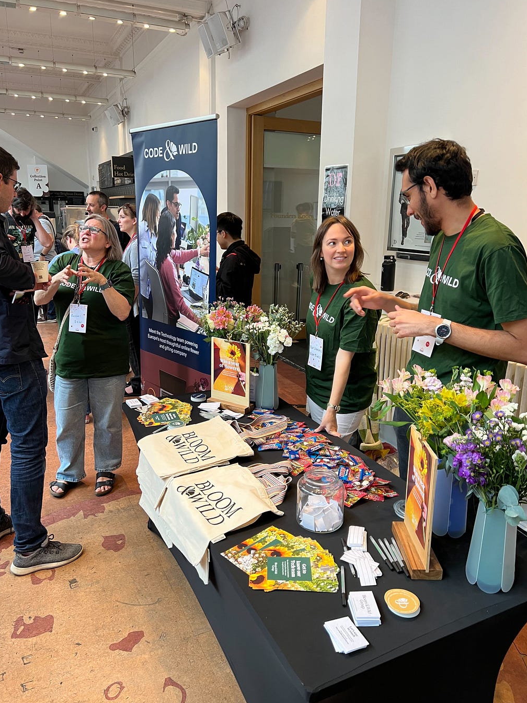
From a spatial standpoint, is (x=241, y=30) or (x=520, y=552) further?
(x=241, y=30)

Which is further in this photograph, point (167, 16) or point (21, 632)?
point (167, 16)

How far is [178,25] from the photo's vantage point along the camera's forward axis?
5910 mm

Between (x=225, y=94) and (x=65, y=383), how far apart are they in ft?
14.3

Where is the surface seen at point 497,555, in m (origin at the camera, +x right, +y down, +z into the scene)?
(0.53, 0.46, 1.12)

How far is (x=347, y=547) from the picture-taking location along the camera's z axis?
4.31 feet

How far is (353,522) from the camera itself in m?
1.42

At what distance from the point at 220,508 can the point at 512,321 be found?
3.45ft

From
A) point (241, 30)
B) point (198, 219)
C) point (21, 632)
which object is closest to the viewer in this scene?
point (21, 632)

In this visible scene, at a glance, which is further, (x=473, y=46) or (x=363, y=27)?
(x=363, y=27)

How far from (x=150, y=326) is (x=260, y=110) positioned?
319 centimetres

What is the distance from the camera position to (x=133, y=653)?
1.81 meters

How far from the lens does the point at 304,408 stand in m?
3.42

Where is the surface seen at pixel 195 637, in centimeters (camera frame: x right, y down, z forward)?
(-26, 109, 190)

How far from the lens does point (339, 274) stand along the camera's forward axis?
2206 millimetres

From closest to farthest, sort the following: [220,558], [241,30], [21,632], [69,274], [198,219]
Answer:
[220,558] < [21,632] < [69,274] < [198,219] < [241,30]

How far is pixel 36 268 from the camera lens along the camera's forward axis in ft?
7.85

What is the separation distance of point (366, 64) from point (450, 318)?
2.53 m

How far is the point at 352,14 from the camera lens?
134 inches

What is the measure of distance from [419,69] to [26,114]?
12.1 meters

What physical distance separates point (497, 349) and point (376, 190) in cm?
241

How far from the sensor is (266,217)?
20.1ft

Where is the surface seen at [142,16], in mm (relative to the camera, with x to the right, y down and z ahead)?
(-1403, -3876, 5758)
